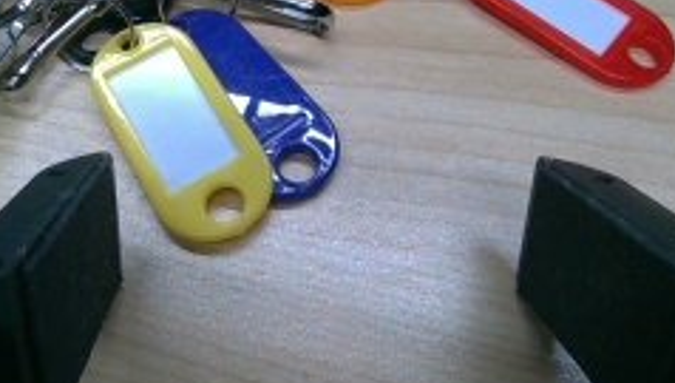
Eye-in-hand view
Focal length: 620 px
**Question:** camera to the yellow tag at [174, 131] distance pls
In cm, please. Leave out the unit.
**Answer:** 11.0

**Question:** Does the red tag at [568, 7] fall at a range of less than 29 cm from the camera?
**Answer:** yes

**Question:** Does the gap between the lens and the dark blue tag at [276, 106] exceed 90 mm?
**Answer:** yes

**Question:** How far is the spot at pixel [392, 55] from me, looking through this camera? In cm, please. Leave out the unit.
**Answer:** 13.0

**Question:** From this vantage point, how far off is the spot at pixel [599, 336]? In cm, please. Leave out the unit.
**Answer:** 7.9

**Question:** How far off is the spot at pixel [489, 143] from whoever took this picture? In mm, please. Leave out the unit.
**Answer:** 123

